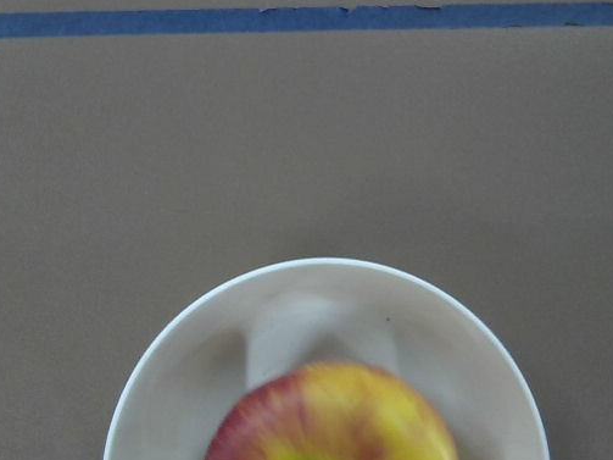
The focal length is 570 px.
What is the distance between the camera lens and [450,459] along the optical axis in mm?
167

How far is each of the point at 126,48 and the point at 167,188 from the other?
5.7 centimetres

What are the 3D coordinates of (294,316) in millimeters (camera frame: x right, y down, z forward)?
(-4, 30, 195)

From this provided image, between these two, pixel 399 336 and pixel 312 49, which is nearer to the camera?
pixel 399 336

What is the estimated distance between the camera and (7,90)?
0.22 meters

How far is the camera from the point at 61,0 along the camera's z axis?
22.0 centimetres

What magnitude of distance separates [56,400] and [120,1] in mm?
151

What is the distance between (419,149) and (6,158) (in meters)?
0.15

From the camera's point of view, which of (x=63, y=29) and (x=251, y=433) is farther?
(x=63, y=29)

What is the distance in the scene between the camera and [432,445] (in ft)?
0.54

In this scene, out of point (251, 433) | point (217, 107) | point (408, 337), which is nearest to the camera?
point (251, 433)

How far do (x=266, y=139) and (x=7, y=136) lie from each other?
9.7 cm

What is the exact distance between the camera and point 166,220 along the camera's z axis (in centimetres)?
21.0

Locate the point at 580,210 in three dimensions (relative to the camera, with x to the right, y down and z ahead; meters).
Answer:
(0.104, -0.007, 0.213)

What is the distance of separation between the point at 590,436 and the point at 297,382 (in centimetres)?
11.4

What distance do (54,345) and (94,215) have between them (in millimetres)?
49

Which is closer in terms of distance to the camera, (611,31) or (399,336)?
(399,336)

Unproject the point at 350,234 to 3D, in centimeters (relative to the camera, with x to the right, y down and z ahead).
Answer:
(1.6, 0.2, 21.1)

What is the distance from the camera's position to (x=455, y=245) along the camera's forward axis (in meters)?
0.21

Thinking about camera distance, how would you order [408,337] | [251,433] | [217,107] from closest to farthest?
1. [251,433]
2. [408,337]
3. [217,107]

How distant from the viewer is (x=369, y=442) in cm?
16.2

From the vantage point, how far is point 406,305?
0.19 m

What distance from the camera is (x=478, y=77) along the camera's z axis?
0.22 metres
